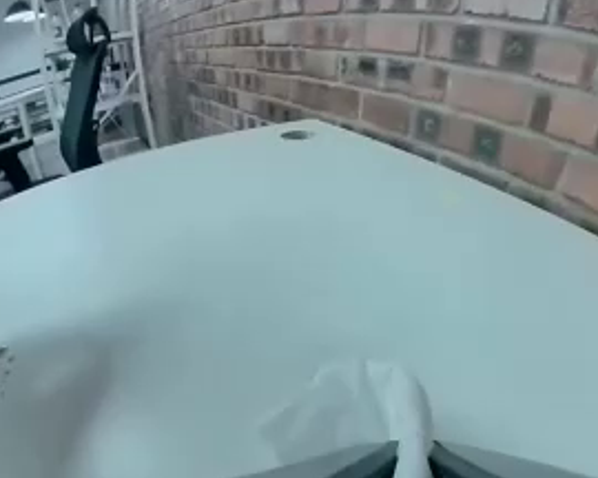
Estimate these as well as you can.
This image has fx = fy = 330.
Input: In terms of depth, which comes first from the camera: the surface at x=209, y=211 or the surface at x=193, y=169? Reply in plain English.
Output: Looks like the surface at x=209, y=211.
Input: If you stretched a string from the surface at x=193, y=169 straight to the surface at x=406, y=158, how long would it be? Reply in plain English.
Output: About 0.287 m, straight-line.
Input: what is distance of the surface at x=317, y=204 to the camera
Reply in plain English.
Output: Maybe 0.339 m.
